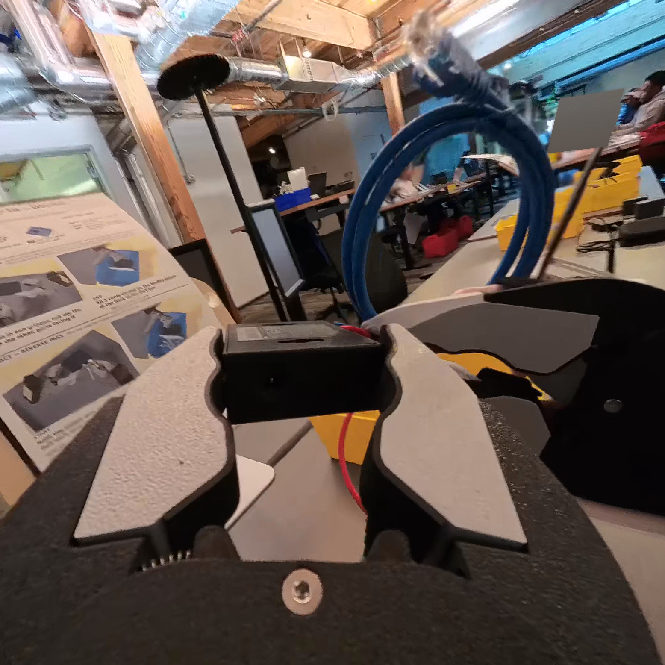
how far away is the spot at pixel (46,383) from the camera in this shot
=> 35.7 centimetres
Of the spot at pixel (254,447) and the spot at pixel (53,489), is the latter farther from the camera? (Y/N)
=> N
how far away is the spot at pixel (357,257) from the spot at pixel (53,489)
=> 13.7 centimetres
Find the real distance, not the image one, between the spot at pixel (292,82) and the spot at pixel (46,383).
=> 538.6 centimetres
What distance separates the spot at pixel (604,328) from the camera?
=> 13.9 centimetres
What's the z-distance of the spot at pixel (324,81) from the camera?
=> 501.5 centimetres
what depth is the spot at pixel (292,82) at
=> 462.6 centimetres
